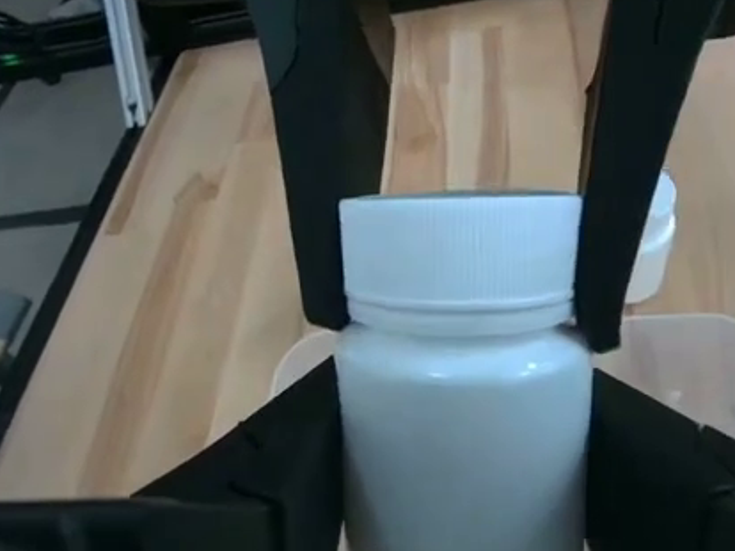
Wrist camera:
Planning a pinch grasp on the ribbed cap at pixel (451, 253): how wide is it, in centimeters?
roughly 1.4cm
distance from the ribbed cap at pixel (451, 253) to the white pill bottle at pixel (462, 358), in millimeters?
roughly 13mm
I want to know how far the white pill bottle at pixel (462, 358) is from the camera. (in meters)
roughly 0.071m
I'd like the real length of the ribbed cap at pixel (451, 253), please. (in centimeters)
roughly 3.1cm
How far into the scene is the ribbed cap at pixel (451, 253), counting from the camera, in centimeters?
roughly 7.0cm
